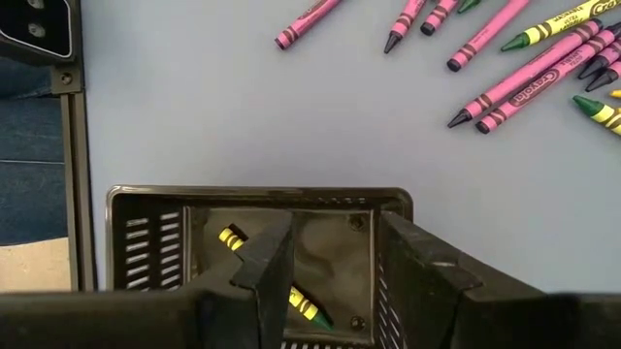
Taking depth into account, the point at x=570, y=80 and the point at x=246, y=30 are 19.4 cm apart.
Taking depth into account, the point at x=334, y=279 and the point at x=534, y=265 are 11.5 cm apart.
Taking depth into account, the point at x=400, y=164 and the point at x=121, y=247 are 16.6 cm apart.
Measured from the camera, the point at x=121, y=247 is 17.3 cm away.
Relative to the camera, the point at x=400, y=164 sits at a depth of 19.2 cm.
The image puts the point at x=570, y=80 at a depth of 17.4 cm.
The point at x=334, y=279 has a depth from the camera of 19.7 cm.
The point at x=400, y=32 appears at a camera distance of 18.3 cm.
